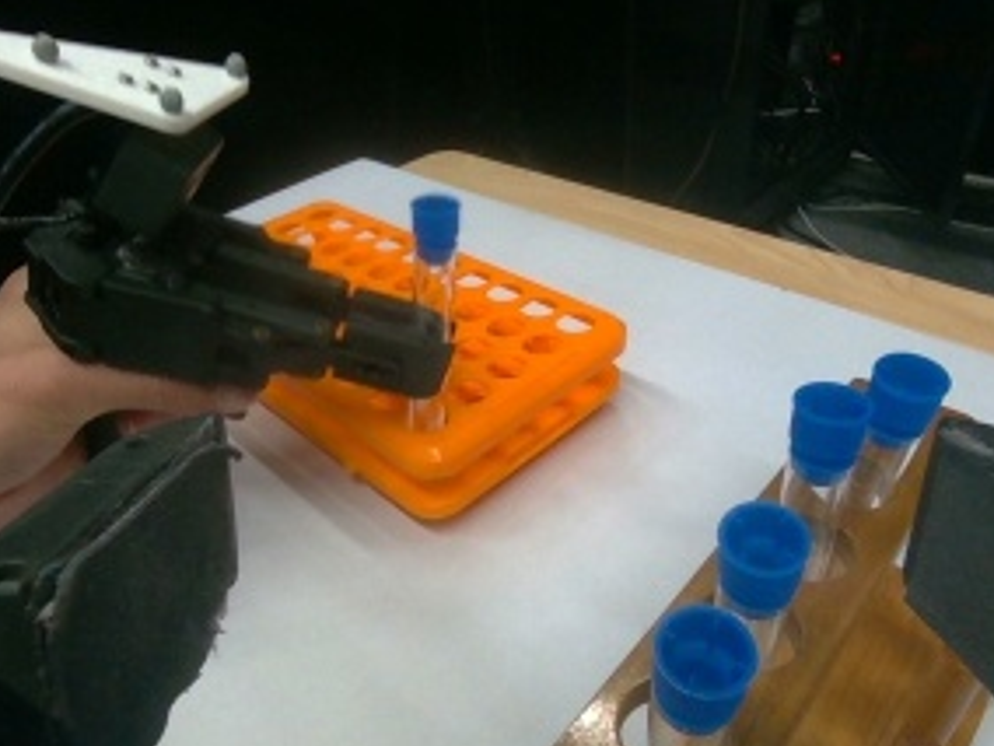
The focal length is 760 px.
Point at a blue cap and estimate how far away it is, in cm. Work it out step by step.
Pixel: (708, 656)
Edge pixels: (669, 724), (725, 611)
Apparent span = sqrt((725 - 669)^2 + (724 - 611)^2) = 126 px
Physical span: about 2.1 cm
Distance = focal length * physical span / apparent span = 760 * 2.1 / 126 = 12.7 cm
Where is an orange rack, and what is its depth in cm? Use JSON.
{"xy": [533, 376], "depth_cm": 31.1}
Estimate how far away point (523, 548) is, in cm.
30.4
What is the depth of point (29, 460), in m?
0.258
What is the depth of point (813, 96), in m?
1.751
